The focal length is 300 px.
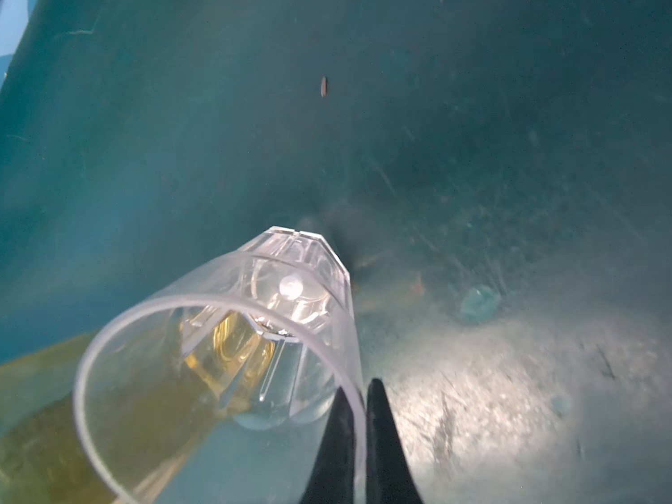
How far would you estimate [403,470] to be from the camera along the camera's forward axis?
2.59 inches

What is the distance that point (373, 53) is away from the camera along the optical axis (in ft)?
0.439

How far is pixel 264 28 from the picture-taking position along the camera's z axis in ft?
0.506

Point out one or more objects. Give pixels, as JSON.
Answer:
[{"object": "short clear faceted tumbler", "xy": [294, 260]}]

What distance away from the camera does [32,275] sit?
1.103ft

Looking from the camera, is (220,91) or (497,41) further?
(220,91)

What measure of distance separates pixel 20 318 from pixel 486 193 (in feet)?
1.660

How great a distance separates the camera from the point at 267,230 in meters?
0.186

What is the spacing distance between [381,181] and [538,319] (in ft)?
0.302

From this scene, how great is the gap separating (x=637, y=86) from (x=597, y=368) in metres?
0.105

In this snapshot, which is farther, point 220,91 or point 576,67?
point 220,91

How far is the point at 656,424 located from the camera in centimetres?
12.3

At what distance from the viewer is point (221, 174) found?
0.627 ft

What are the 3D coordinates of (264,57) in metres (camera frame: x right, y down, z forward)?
(-0.039, -0.099, 0.158)

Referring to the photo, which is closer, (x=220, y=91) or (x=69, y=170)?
(x=220, y=91)

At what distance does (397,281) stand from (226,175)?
0.121 metres

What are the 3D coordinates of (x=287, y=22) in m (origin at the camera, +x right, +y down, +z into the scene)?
(-0.025, -0.110, 0.148)

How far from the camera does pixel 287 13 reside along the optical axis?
0.481 ft
